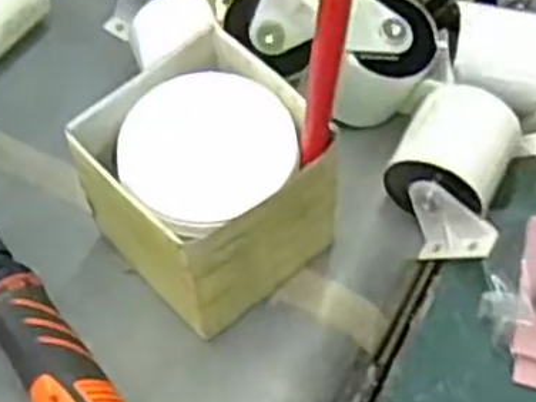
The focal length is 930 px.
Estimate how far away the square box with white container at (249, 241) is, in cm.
52.5
